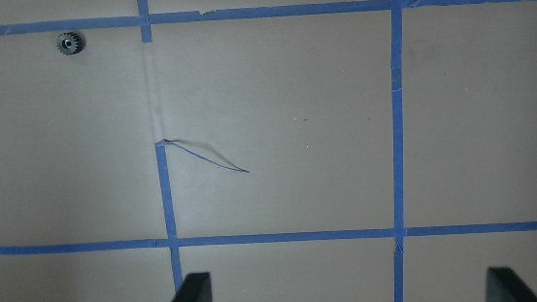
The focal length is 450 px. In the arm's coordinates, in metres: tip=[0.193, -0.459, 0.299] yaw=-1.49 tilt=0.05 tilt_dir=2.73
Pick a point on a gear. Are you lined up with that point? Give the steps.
Gear: at (70, 44)
Going straight down, the gripper lands at: (331, 128)
Gap right in the picture ≈ -0.255 m
Gap up in the picture ≈ 0.093 m
Picture right, in the arm's axes = (cos(yaw), sin(yaw)) = (cos(-1.49), sin(-1.49)) = (0.081, -0.997)
Picture up, in the arm's axes = (-sin(yaw), cos(yaw)) = (0.997, 0.081)
Move = gap right * picture right + gap up * picture up = -0.255 * (0.081, -0.997) + 0.093 * (0.997, 0.081) = (0.072, 0.262) m
New position = tip + move = (0.193, -0.459) + (0.072, 0.262) = (0.265, -0.197) m
Distance to move = sqrt(0.072^2 + 0.262^2) = 0.272 m
Lined up (within 0.02 m)? 0.272 >= 0.02, so no
